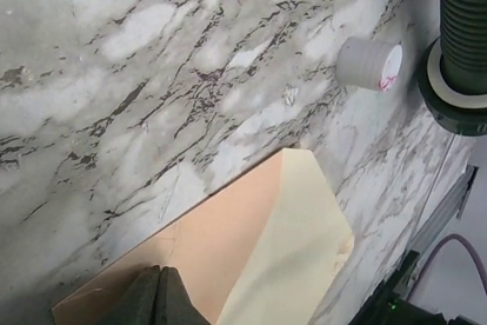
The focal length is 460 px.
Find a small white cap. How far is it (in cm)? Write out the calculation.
Location: (372, 62)
Endpoints: (337, 57), (399, 69)
Size in pixels = √((399 − 337)² + (69 − 57)²) = 63 px
Physical size ≈ 2.7 cm
Depth = focal length × physical size ÷ size in pixels = 460 × 2.7 ÷ 63 = 19.7 cm
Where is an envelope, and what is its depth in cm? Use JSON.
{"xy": [211, 243], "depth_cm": 17.4}
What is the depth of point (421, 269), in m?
0.66
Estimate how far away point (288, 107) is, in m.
0.18
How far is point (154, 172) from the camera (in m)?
0.14
